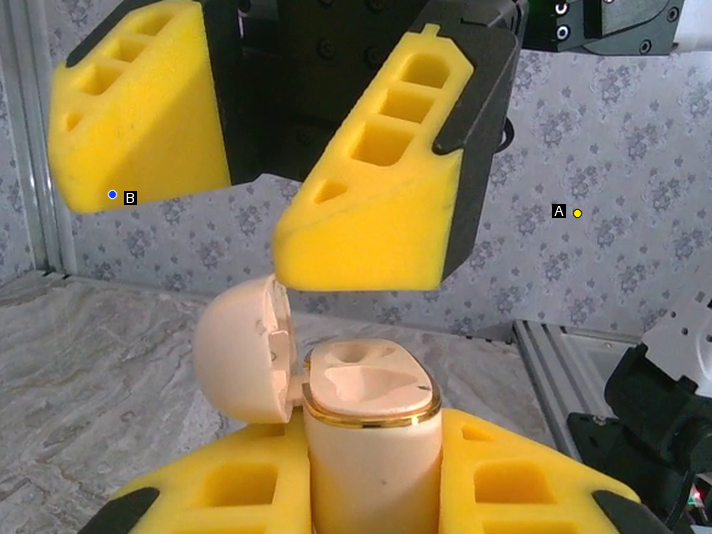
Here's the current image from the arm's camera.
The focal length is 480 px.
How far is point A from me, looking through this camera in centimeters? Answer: That's 67.7 centimeters.
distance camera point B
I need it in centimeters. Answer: The camera is 10.9 centimeters from point B.
